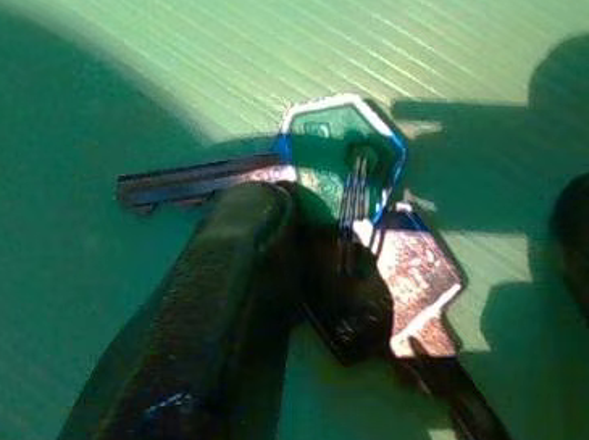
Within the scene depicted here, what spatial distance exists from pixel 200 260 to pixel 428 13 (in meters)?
0.053

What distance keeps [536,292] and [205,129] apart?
0.192ft

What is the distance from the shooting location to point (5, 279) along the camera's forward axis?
11.5 centimetres

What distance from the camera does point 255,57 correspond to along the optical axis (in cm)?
10.9

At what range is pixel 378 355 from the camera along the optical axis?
10.4 cm

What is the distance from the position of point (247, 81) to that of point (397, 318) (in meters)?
0.045

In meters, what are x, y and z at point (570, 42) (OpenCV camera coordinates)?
(0.044, -0.028, 0.097)

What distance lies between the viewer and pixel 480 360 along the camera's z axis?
0.327ft

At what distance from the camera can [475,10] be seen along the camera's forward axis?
101 mm

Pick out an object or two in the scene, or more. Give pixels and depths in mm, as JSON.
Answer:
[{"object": "keys", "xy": [375, 255], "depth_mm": 102}]

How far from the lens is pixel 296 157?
0.111m

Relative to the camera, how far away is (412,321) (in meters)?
0.101

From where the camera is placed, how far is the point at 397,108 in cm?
10.3

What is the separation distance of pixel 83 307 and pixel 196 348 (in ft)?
0.142

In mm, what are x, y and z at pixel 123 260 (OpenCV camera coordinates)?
(-29, 7, 118)
